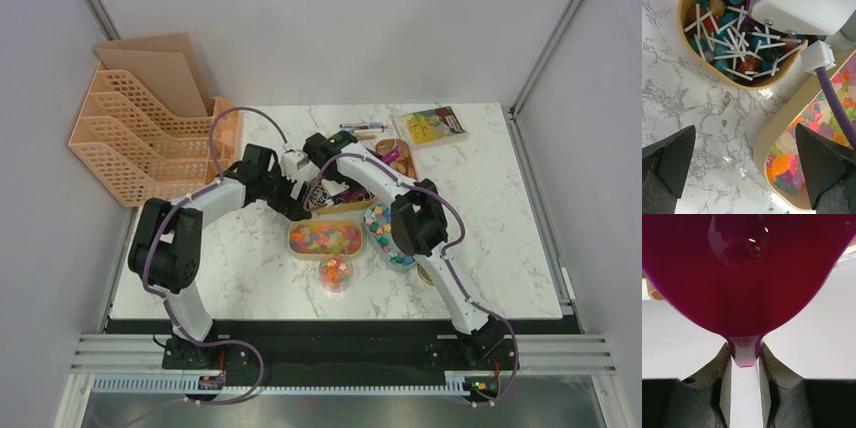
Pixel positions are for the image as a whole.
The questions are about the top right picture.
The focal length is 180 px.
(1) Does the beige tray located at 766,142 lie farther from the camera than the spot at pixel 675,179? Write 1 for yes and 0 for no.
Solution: 1
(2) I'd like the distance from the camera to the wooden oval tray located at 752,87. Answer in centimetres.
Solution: 15.8 cm
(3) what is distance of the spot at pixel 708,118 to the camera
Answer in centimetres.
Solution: 18.4 cm
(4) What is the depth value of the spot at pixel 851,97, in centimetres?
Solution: 21.2 cm
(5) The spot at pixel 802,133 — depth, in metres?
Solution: 0.131 m
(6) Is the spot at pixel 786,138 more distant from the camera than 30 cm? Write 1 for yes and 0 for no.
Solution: 0
